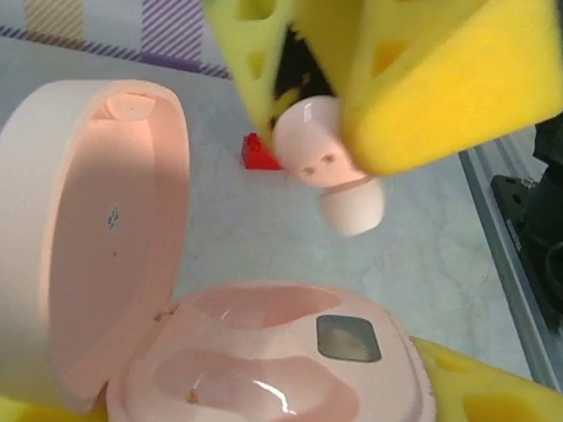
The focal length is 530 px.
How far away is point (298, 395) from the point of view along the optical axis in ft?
0.209

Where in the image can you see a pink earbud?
(329, 168)

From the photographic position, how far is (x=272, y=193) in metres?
0.467

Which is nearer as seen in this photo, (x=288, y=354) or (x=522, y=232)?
(x=288, y=354)

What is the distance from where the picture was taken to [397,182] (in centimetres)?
51.7

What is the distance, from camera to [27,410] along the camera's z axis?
6.3 centimetres

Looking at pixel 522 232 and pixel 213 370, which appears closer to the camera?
pixel 213 370

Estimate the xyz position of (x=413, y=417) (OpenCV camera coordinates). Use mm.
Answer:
(14, 22, 59)

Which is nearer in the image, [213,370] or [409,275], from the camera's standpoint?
[213,370]

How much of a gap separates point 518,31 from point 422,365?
4.9 centimetres

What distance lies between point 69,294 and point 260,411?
26 millimetres

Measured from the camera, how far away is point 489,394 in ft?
0.230

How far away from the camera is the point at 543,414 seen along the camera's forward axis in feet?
0.214

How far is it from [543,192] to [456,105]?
1.329 ft

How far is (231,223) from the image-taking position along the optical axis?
424mm

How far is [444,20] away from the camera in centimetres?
7.3

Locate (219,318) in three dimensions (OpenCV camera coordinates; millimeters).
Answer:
(-9, 16, 79)

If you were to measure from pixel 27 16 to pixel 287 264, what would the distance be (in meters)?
0.600
